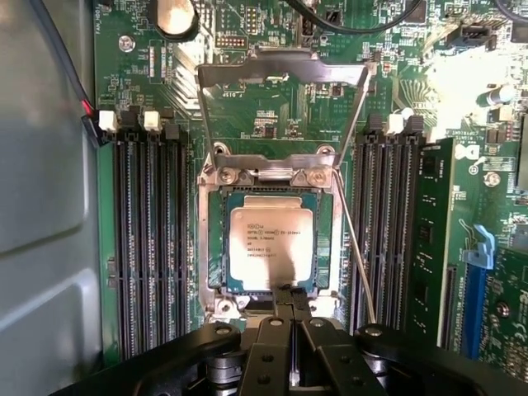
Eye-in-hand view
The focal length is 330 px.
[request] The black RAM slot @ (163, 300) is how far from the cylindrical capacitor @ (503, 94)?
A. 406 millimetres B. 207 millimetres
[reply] B
